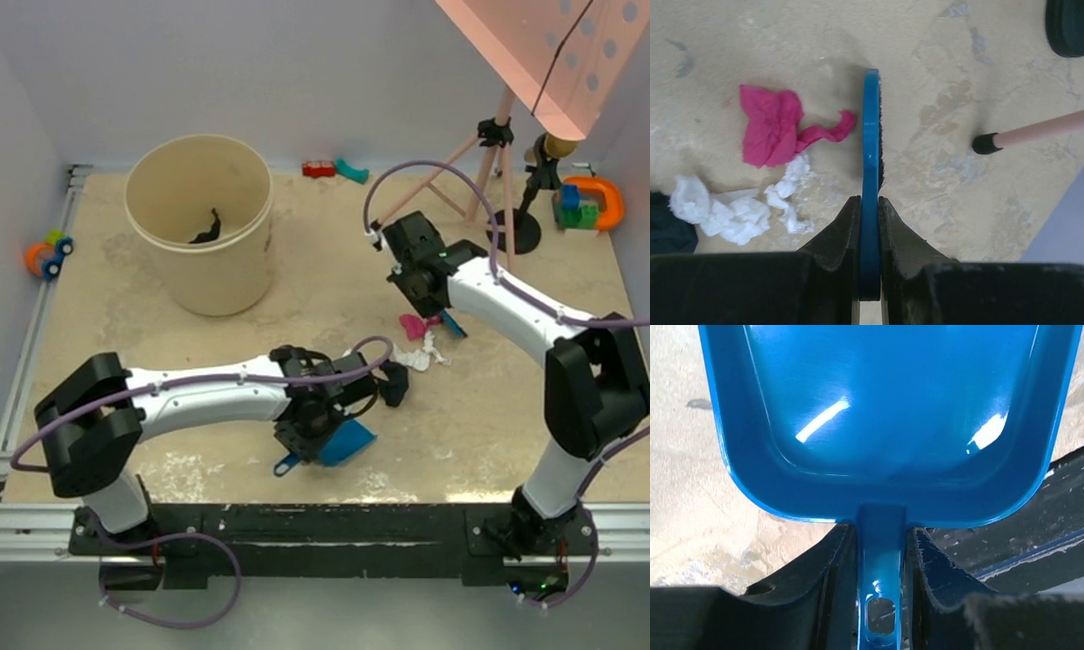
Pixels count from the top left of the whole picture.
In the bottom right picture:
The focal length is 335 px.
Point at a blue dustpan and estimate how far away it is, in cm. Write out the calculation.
Pixel: (892, 394)
Opposite edges: (725, 462), (1048, 462)
Apparent size = 1048 - 725 = 323 px
True size ≈ 11.5 cm
Depth = focal length × true size / apparent size = 335 × 11.5 / 323 = 11.9 cm
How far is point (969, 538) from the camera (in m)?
0.218
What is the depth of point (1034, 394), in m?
0.122
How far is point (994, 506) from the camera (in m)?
0.126
